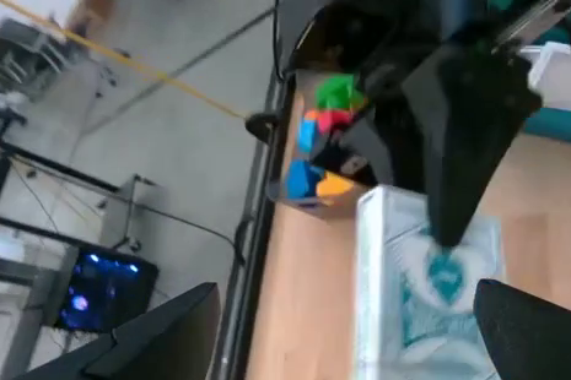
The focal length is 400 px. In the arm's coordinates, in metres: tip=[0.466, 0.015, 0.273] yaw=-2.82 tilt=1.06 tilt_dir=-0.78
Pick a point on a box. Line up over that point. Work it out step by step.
Box: at (427, 305)
Spot straight below the gripper: (434, 339)
Error right in the image: about 0.000 m
Error up in the image: about 0.013 m
Image right, in the arm's axes = (cos(yaw), sin(yaw)) = (cos(-2.82), sin(-2.82)) = (-0.949, -0.316)
Image up, in the arm's axes = (-sin(yaw), cos(yaw)) = (0.316, -0.949)
Move = error right * image right + error up * image up = 0.000 * (-0.949, -0.316) + 0.013 * (0.316, -0.949) = (0.004, -0.012) m
New position = tip + move = (0.466, 0.015) + (0.004, -0.012) = (0.470, 0.003) m
Length of the move = sqrt(0.004^2 + (-0.012)^2) = 0.013 m
Lined up before moving (within 0.02 m)? 0.013 < 0.02, so yes
